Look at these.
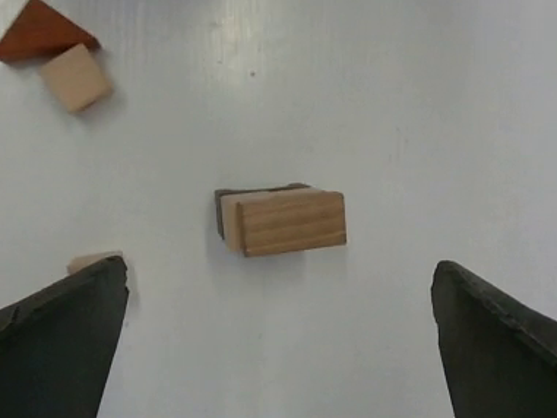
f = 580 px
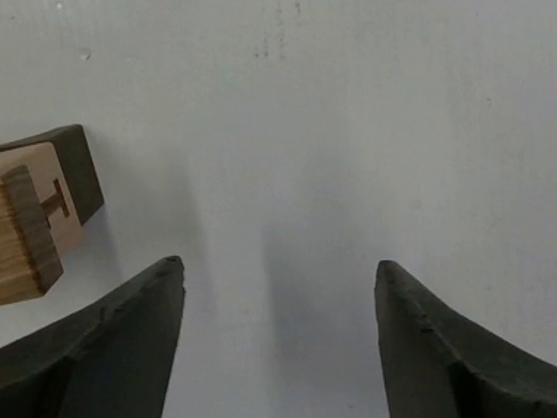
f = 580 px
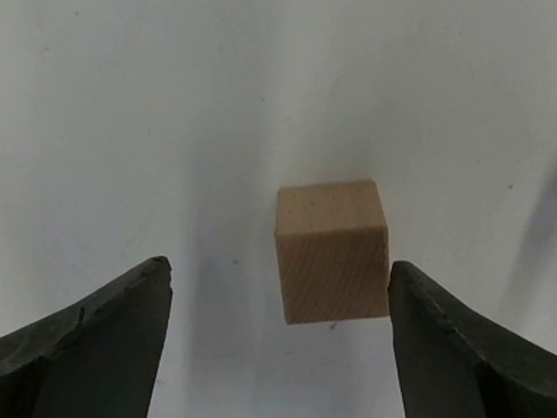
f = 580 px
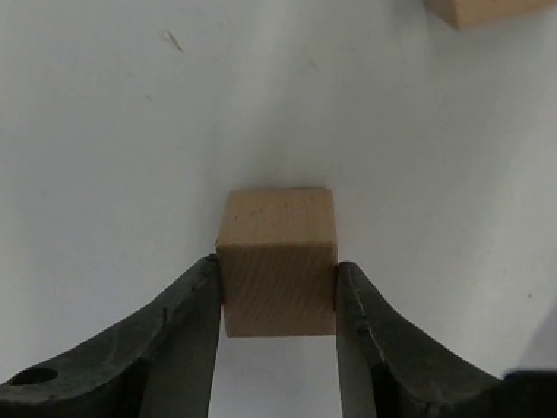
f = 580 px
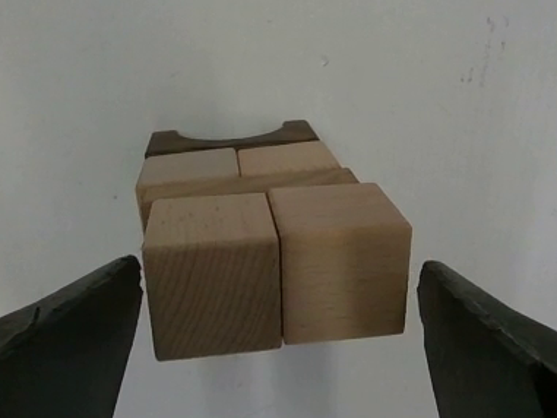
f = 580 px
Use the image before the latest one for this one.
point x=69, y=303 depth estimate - 189 mm
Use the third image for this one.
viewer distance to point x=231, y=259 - 188 mm
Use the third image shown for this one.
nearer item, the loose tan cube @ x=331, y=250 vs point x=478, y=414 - point x=478, y=414
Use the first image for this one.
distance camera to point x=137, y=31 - 361 mm
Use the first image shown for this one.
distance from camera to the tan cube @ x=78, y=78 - 330 mm
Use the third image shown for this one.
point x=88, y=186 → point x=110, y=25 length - 50 mm
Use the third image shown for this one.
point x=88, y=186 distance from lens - 177 mm
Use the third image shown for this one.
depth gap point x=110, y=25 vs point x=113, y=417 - 47 mm
